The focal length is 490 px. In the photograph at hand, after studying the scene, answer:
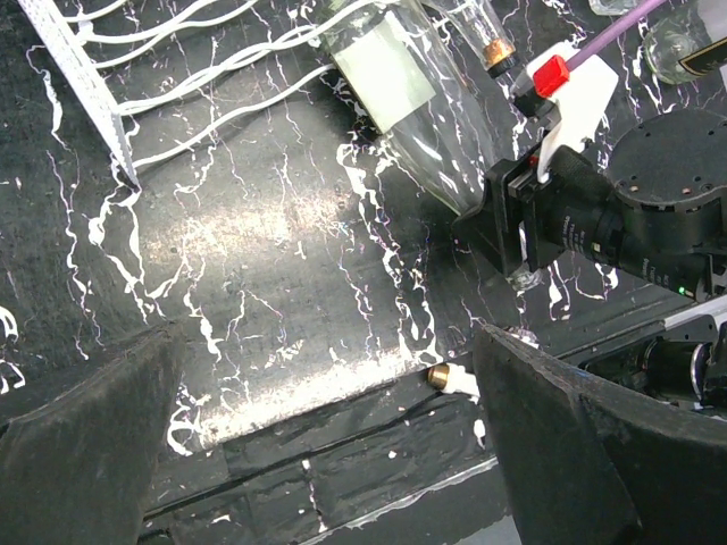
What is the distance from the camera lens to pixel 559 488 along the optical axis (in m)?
0.097

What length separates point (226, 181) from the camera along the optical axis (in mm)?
402

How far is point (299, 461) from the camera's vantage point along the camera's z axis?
1.319 ft

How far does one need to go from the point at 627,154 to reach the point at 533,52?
1.068 ft

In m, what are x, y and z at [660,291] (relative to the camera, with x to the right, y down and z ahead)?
(0.336, 0.021, 0.573)

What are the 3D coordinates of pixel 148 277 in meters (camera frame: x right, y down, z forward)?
(-0.167, 0.004, 0.371)

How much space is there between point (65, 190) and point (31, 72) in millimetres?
94

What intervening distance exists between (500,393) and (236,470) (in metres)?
0.319

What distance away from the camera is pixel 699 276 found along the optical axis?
0.290 metres

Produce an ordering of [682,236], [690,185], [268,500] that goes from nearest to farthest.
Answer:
[690,185], [682,236], [268,500]

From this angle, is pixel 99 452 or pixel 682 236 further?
pixel 682 236

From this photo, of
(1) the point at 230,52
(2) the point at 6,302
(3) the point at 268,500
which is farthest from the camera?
(1) the point at 230,52

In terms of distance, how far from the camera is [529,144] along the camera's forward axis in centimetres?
52.1

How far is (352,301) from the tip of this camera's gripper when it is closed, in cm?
28.2

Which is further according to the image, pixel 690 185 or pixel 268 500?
pixel 268 500

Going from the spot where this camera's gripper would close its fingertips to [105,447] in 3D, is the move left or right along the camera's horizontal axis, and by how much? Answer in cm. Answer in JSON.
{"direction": "left", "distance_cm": 4.2}

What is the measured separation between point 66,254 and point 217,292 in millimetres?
114

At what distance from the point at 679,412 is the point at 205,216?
36.3cm

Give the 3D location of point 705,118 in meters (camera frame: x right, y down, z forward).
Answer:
(0.168, -0.076, 0.250)

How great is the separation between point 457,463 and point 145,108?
1.332 feet

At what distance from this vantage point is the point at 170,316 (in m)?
0.374

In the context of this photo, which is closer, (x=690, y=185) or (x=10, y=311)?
(x=690, y=185)

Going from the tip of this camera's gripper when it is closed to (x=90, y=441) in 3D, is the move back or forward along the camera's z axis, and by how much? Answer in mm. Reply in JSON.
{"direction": "back", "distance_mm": 57}

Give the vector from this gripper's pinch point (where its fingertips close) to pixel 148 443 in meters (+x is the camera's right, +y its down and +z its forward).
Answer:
(-0.043, 0.024, -0.029)

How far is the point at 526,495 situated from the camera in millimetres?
113

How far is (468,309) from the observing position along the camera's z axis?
1.551ft

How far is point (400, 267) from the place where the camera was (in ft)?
1.481
